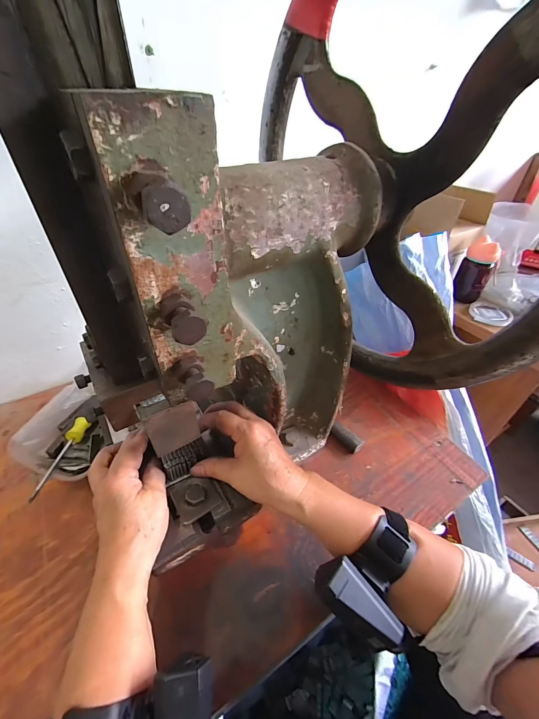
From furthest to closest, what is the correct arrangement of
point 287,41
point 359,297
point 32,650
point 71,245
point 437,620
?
point 359,297, point 287,41, point 32,650, point 437,620, point 71,245

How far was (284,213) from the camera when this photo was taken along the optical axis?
0.752 feet

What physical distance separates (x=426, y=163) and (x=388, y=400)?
361mm

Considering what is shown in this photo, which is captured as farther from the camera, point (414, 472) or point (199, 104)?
point (414, 472)

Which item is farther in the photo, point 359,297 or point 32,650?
point 359,297

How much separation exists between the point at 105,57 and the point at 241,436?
0.260m

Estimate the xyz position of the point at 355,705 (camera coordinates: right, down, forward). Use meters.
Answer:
(0.180, 0.726, 0.650)

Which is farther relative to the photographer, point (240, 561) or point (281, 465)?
point (240, 561)

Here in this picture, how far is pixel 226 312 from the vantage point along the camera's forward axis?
7.50 inches

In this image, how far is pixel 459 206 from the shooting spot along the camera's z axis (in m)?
0.652

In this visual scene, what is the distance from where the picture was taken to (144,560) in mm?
243

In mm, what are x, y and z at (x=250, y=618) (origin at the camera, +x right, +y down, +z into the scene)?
(-19, 263, 315)

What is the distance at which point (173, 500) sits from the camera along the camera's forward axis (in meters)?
0.300

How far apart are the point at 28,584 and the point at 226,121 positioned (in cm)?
64.8

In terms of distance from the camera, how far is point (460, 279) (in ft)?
2.498

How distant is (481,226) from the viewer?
2.436ft

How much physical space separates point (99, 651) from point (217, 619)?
5.62 inches

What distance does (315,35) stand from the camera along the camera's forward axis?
12.10 inches

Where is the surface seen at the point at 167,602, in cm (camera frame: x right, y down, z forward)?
(-10.6, 25.3, 32.3)

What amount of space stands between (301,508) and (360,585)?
71 millimetres

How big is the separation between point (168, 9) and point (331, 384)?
19.41 inches

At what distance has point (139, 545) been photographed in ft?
0.798

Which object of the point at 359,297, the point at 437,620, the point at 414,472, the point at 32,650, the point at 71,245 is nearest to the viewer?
the point at 71,245
